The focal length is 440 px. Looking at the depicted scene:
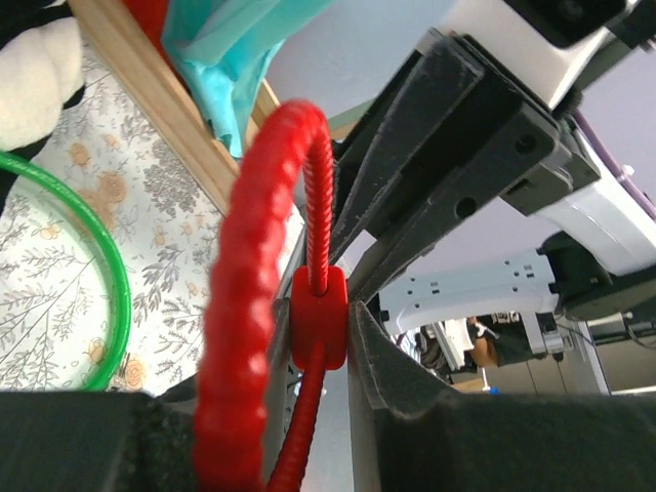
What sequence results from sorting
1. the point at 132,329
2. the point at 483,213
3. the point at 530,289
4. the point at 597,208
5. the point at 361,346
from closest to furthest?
the point at 361,346
the point at 597,208
the point at 132,329
the point at 530,289
the point at 483,213

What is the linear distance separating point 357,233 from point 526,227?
692mm

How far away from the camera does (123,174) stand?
1.397 feet

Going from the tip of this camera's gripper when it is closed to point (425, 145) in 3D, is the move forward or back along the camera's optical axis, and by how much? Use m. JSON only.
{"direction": "forward", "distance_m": 0.046}

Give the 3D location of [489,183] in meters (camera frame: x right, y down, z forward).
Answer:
(0.065, -0.025, 0.178)

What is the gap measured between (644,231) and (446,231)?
30.2 cm

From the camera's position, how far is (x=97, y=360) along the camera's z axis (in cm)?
34.2

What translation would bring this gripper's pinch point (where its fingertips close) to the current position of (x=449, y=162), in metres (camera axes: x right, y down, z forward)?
(0.056, -0.057, 0.046)

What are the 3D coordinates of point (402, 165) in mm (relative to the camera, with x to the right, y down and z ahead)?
(30, -32, 179)

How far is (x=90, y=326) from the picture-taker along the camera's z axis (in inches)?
13.59

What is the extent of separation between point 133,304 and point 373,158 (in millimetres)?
299

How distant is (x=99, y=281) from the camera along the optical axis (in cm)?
36.6

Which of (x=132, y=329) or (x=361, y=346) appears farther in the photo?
(x=132, y=329)

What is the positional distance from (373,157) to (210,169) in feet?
1.234

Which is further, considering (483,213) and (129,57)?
(483,213)

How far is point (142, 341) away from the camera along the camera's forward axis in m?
0.387

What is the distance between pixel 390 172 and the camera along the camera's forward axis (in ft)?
0.586

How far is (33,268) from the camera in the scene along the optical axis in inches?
12.50

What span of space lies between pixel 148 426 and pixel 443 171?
0.595ft

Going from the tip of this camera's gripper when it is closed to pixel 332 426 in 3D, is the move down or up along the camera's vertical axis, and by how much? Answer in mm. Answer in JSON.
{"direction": "down", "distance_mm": 247}

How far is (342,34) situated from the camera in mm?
685

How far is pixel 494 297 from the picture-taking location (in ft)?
1.607

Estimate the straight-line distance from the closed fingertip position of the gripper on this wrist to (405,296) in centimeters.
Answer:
38.7

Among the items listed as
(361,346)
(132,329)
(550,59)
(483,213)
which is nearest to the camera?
(361,346)

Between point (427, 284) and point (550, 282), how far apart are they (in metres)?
0.132

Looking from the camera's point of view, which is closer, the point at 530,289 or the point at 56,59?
the point at 56,59

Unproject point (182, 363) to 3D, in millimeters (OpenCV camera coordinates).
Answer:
(-140, 113, 422)
